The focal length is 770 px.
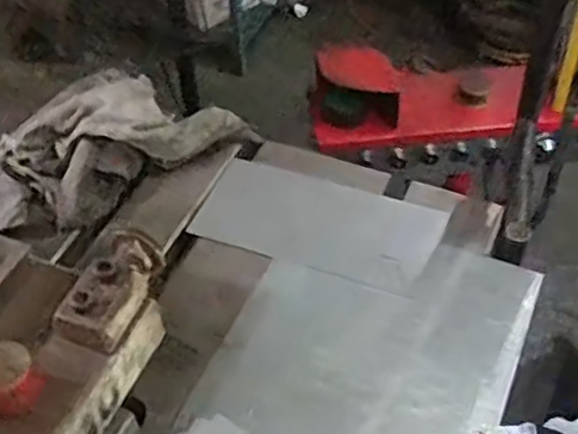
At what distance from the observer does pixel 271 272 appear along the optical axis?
30.78 inches

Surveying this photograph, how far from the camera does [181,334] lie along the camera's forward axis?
2.416 feet

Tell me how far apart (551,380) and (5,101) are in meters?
1.45

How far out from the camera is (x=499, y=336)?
2.361 feet

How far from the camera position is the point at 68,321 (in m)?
0.55

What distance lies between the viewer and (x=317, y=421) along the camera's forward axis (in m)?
0.66

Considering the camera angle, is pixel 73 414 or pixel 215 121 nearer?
pixel 73 414

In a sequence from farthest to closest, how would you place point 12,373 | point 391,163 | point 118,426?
point 391,163 > point 118,426 > point 12,373

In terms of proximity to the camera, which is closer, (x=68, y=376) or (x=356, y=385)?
(x=68, y=376)

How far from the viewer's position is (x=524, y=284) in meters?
0.75

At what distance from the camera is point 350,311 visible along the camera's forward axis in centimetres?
74.4

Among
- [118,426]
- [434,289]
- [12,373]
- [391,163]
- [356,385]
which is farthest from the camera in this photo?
[391,163]

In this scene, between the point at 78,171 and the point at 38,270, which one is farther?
the point at 78,171

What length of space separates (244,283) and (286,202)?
0.379 feet

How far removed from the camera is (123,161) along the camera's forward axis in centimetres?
87.1

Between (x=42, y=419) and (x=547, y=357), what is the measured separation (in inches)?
62.40

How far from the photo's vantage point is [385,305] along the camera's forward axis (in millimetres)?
747

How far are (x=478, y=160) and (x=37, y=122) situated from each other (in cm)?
77.2

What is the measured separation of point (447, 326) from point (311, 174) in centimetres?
25.0

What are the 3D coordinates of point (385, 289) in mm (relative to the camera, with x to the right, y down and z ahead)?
(96, 72, 762)

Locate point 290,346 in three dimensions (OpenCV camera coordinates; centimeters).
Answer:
(0.1, 12.1, 71.7)

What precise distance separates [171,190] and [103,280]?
296 millimetres

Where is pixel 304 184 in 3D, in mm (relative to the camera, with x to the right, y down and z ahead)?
(18, -37, 866)
